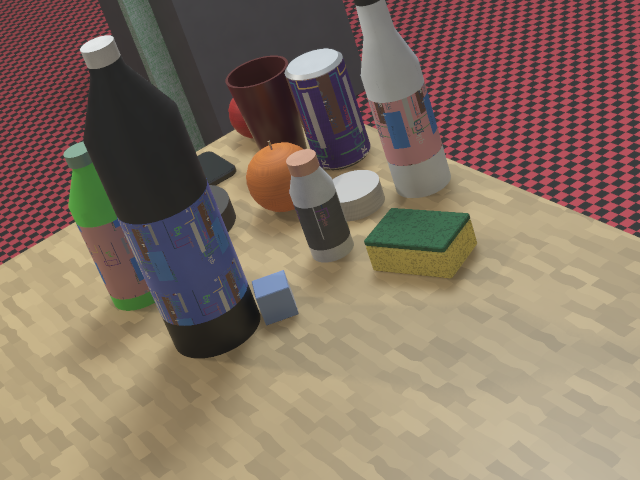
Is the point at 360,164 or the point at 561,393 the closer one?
the point at 561,393

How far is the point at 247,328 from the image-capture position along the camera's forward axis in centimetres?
122.4

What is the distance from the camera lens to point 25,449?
3.889ft

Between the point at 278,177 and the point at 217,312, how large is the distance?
216mm

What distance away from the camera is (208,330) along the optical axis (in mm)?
1204

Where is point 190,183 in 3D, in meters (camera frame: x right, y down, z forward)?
(-0.114, -0.050, 1.142)

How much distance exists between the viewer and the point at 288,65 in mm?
1421

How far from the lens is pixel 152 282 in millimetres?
1189

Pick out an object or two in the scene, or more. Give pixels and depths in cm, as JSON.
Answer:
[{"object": "cylinder", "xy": [359, 193], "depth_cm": 134.4}]

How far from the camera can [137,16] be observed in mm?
2903

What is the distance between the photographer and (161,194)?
3.701 ft

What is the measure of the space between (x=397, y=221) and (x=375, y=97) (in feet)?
0.44

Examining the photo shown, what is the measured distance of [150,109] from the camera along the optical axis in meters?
1.11

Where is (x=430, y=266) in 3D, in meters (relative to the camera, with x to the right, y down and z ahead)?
(0.103, 0.025, 1.213)

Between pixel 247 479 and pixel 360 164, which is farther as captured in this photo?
pixel 360 164

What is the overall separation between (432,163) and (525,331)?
276 millimetres

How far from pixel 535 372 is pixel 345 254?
0.959 ft

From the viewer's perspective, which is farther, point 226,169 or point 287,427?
point 226,169
